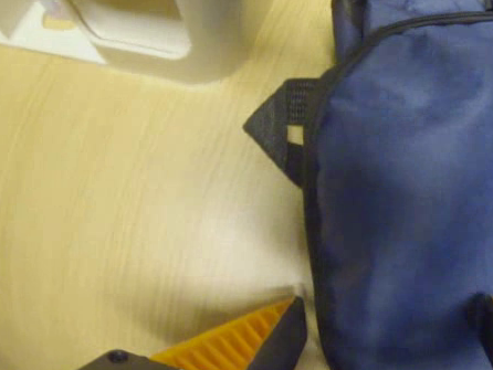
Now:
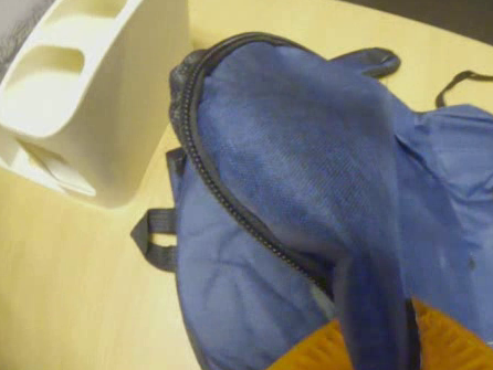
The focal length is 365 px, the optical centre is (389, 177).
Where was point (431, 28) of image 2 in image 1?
out of view
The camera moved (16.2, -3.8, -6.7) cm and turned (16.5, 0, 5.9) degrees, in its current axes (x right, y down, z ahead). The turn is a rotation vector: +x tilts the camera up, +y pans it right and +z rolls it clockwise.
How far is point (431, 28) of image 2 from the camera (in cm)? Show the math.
Same point in image 1: out of view, so can't triangulate
Estimated depth ≈ 55.7 cm
